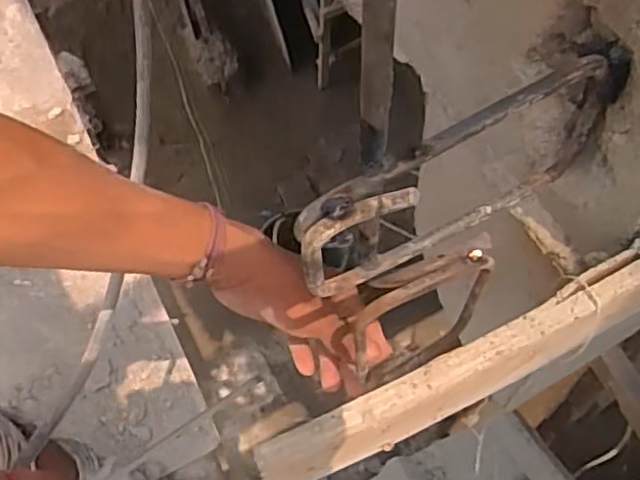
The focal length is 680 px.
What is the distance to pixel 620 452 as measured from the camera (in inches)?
60.28

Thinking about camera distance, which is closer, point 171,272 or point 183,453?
point 171,272

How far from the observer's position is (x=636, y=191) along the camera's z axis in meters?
0.293

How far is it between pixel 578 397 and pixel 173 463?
1.167 m

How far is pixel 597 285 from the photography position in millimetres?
296

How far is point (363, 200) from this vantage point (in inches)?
10.05

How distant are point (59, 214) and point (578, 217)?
0.264 meters

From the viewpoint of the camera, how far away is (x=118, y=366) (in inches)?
45.66

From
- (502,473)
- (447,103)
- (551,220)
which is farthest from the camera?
(502,473)

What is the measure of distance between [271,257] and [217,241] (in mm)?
44

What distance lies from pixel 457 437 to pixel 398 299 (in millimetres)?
1171

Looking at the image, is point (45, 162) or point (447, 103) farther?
point (447, 103)

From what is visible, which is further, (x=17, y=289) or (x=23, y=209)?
(x=17, y=289)

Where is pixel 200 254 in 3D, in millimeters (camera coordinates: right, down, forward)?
(-74, 9, 424)

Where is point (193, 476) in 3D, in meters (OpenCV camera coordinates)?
(-0.200, 0.375, 1.077)

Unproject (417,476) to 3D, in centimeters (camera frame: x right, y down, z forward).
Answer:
(20.2, 49.0, 140.7)

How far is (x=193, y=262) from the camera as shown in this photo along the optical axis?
1.399ft

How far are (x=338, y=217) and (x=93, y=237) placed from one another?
178 millimetres

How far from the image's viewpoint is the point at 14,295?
1.242 m

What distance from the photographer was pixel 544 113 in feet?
1.113

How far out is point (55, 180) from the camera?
0.338 metres

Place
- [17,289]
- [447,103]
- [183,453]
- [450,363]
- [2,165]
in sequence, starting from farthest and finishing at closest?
[17,289] > [183,453] > [447,103] > [2,165] > [450,363]

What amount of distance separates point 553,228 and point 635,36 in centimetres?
14.0
